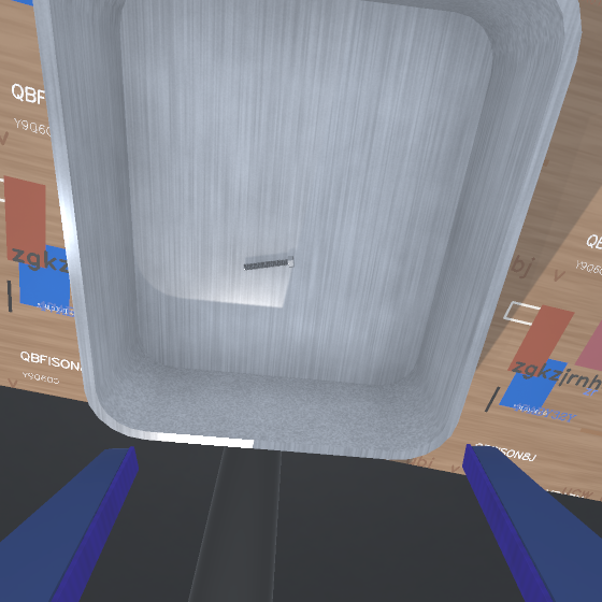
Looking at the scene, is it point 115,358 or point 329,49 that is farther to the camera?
point 115,358

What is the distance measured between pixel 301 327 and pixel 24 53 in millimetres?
204

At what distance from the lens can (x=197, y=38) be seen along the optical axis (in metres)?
0.201

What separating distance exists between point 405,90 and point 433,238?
0.080 metres

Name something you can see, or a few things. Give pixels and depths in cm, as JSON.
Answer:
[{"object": "bolt", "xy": [271, 263], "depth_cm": 24.4}, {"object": "bin", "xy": [307, 172], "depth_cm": 22.7}]

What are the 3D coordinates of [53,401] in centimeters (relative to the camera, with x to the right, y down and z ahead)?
(-66.4, 26.9, 111.8)

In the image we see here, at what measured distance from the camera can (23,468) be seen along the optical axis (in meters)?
1.217

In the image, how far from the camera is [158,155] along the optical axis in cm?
22.3

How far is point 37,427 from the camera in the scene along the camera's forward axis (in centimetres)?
115.5

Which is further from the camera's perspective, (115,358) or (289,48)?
(115,358)

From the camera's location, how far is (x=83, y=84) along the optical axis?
172 millimetres

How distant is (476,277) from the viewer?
20.1 centimetres

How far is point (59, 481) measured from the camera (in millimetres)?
1238

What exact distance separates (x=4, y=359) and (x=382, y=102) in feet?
0.938

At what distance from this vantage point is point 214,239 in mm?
242

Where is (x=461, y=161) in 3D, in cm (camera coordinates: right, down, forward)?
(8.6, -7.5, 22.4)

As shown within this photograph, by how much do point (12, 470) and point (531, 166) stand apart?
1513 mm

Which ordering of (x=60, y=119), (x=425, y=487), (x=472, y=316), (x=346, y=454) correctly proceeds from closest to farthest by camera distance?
(x=60, y=119) → (x=472, y=316) → (x=346, y=454) → (x=425, y=487)
